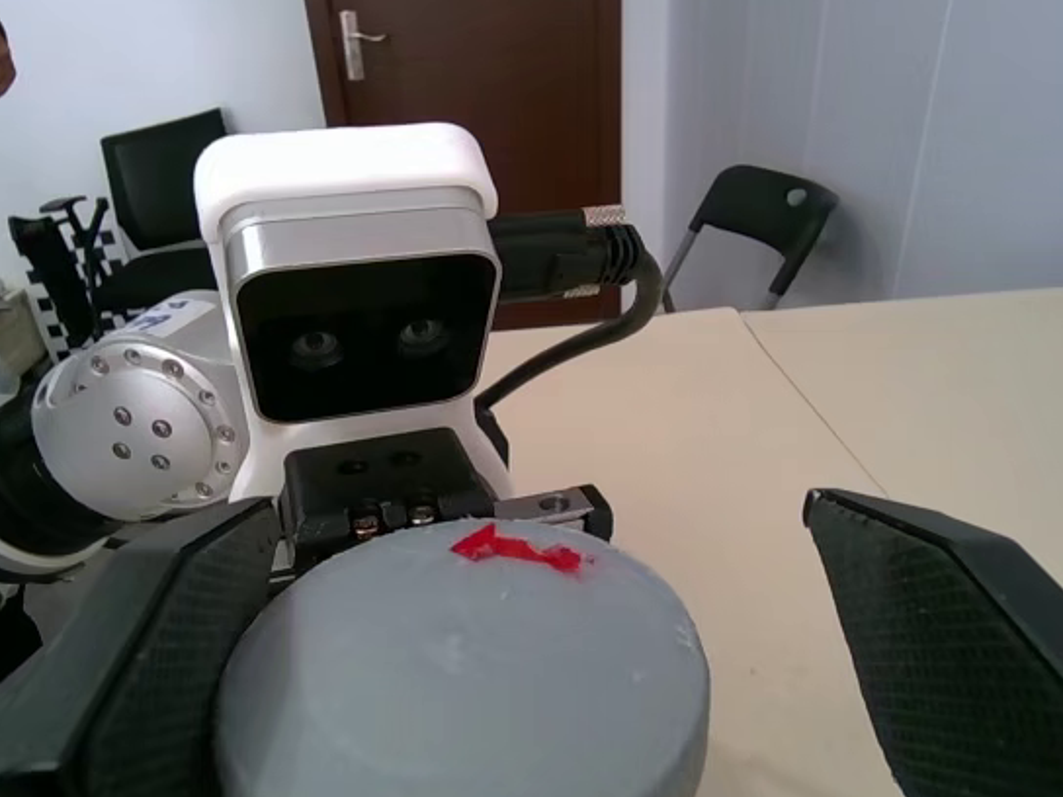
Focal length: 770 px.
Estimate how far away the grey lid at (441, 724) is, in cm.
7.4
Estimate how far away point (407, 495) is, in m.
0.15
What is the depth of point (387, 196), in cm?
12.4
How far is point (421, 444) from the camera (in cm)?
15.9
